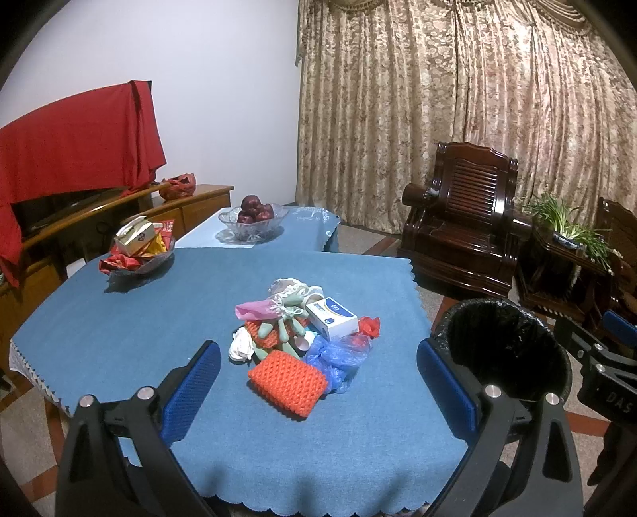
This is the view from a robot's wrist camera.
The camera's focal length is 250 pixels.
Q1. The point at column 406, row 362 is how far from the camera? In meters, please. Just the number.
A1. 0.39

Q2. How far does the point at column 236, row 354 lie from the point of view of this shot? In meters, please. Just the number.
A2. 0.37

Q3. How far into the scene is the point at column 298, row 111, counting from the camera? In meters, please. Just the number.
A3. 2.34

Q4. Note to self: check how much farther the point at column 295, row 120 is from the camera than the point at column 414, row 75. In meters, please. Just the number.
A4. 0.82

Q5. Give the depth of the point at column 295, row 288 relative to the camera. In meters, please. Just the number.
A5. 0.48

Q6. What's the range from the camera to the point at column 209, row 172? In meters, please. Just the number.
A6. 1.77

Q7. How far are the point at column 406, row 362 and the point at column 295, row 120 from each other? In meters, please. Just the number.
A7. 2.73

